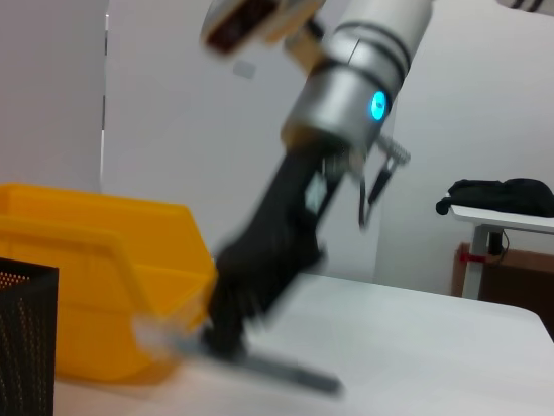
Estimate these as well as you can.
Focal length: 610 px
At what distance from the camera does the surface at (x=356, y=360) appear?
Depth: 21.3 in.
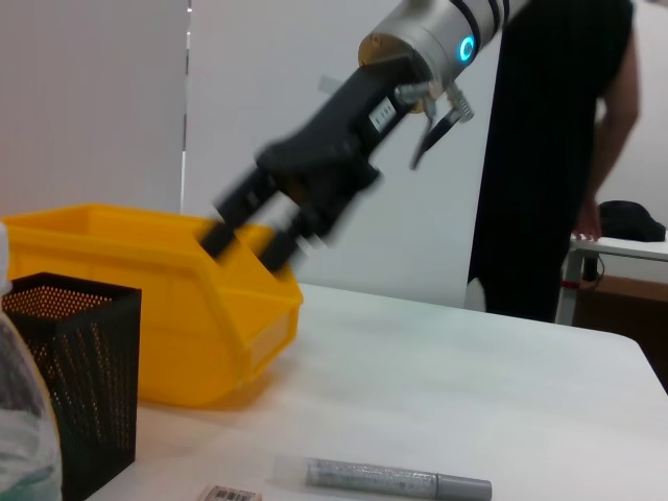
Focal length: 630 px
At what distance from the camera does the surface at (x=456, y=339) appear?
Depth: 26.3 in.
